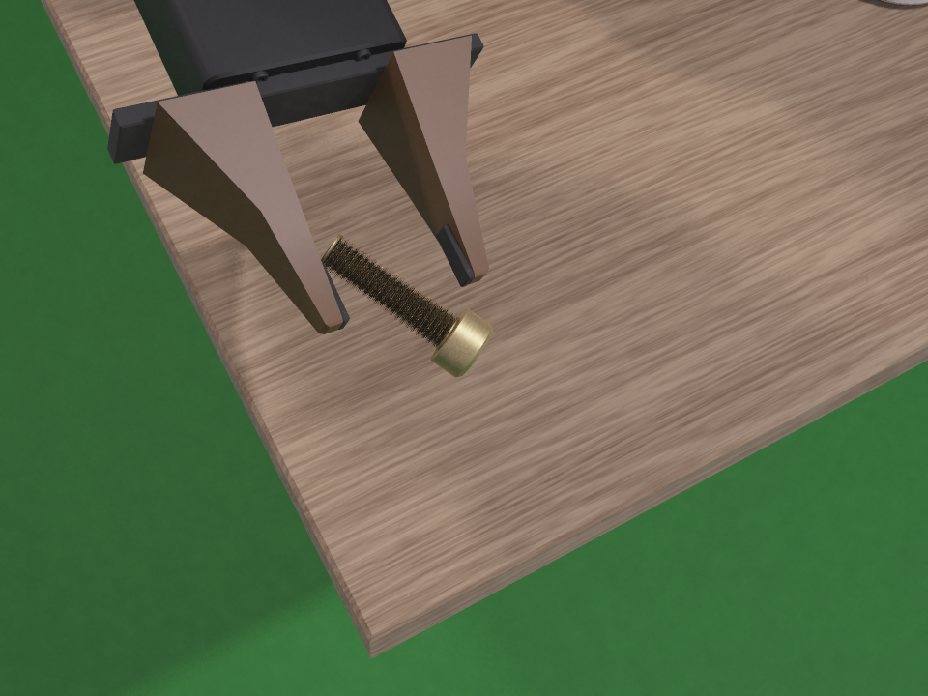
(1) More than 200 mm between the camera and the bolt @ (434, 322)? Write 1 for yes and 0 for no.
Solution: 1
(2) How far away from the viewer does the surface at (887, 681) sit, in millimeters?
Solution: 1214
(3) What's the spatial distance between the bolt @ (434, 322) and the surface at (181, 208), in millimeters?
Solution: 212
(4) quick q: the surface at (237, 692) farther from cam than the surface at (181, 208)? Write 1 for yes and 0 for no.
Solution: 1
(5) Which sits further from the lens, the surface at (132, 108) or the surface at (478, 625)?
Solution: surface at (478, 625)
